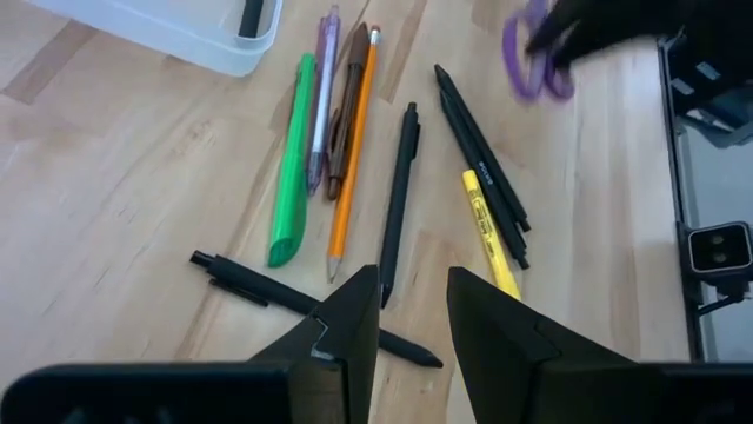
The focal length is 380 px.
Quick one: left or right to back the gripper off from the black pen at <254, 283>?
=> right
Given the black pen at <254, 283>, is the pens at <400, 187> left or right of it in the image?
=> right
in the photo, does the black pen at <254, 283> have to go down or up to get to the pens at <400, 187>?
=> up
